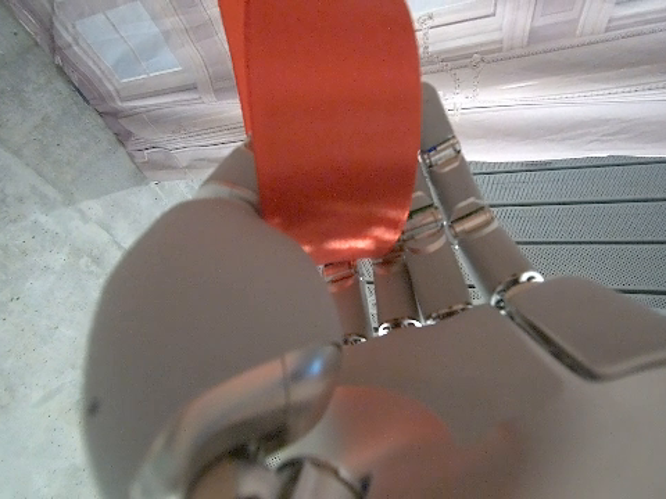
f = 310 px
[INFO] measured distance the surface at (157, 135) to the surface at (611, 279): 1.566 m
[INFO] closer: the surface at (611, 279) or the surface at (81, 97): the surface at (81, 97)
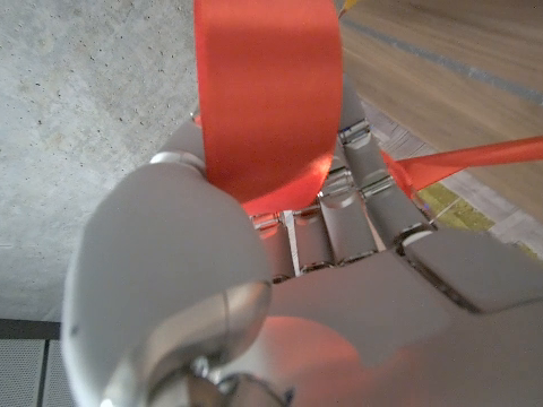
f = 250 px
[INFO] measured distance the surface at (130, 159) to the surface at (1, 299): 0.758 m
[INFO] closer: the surface at (19, 315) or the surface at (498, 176): the surface at (498, 176)
